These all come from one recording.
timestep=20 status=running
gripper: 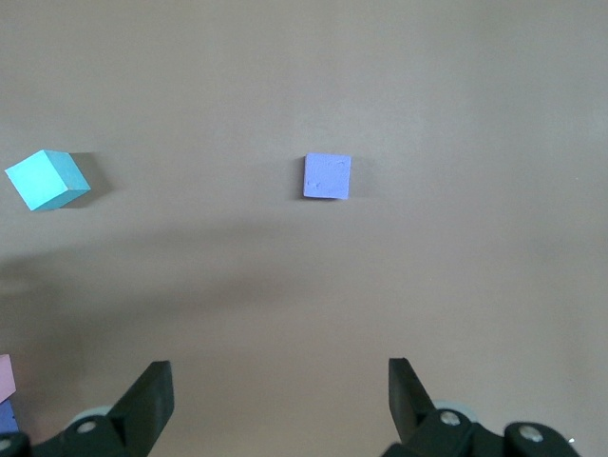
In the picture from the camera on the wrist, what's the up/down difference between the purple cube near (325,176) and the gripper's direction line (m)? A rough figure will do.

The purple cube near (325,176) is 0.09 m up.

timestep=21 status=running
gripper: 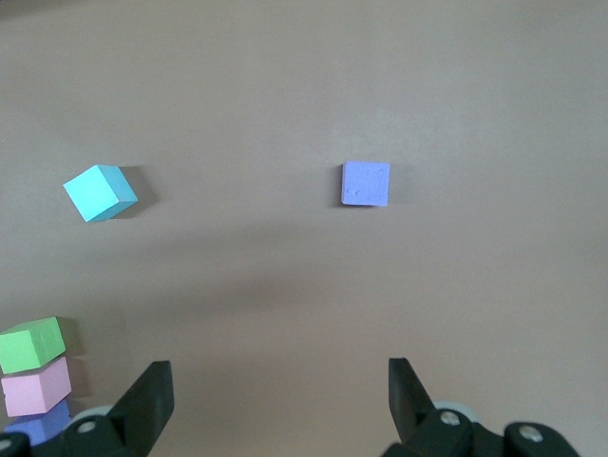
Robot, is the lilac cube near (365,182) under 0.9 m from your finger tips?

Yes.

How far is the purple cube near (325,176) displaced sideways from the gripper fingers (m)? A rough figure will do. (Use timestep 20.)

For the purple cube near (325,176): 0.04 m to the right.

